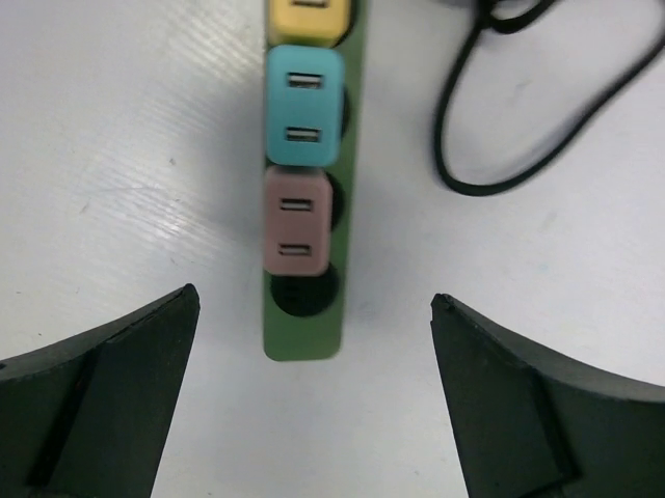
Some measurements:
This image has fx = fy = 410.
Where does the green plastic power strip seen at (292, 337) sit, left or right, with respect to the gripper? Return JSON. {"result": "left"}
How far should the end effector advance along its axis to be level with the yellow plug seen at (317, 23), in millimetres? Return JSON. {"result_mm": 64}
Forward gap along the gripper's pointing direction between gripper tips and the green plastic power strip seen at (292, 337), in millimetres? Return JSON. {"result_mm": 27}
